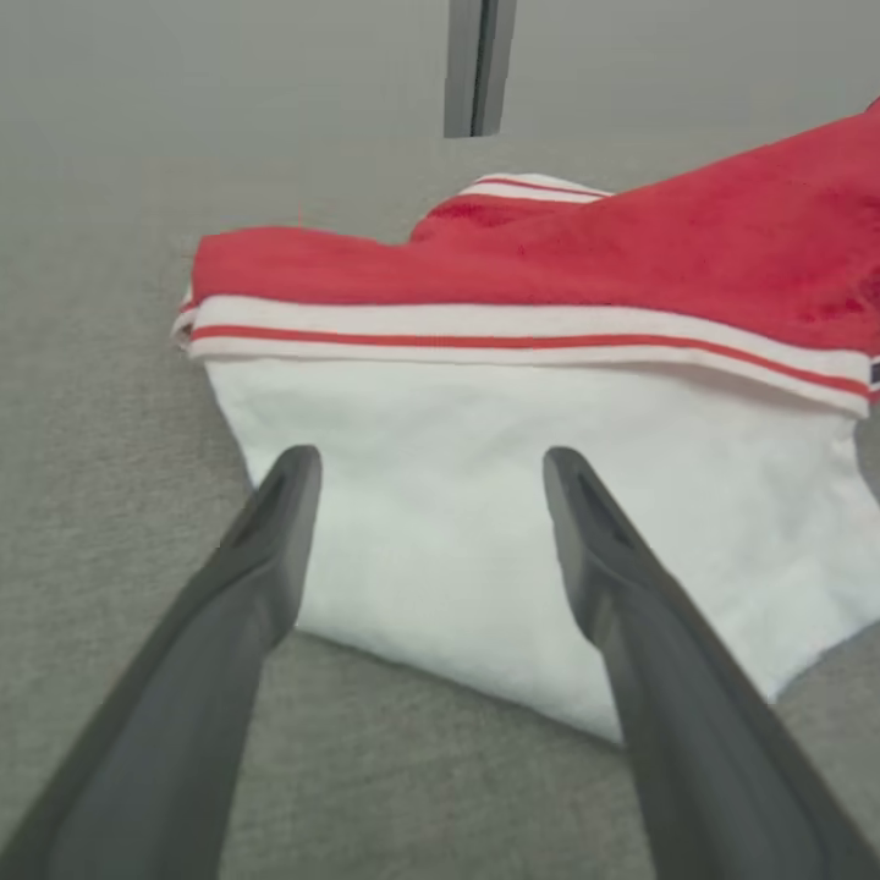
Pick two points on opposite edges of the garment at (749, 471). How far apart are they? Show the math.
Real size ~ 13.7 cm
Edges: (675, 177), (800, 668)
Apparent size = sqrt((800 - 675)**2 + (668 - 177)**2) = 507 px
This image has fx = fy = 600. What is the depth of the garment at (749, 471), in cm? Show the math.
Depth = focal length * real size / apparent size = 600 * 13.7 / 507 = 16.2 cm
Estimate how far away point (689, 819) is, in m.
0.056
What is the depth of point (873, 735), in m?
0.122
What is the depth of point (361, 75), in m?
0.550
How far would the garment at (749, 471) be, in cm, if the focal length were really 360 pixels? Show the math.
Depth = focal length * real size / apparent size = 360 * 13.7 / 507 = 9.7 cm
